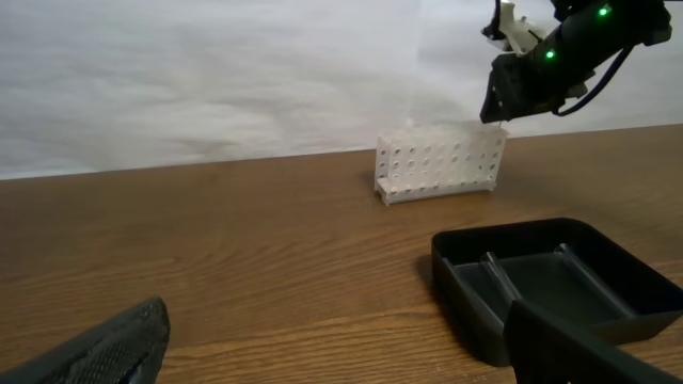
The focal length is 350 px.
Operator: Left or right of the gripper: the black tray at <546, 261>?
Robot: right
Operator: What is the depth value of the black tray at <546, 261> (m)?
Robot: 0.378 m
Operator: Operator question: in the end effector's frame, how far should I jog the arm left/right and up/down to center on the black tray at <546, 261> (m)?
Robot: right 0.219 m, then down 0.163 m
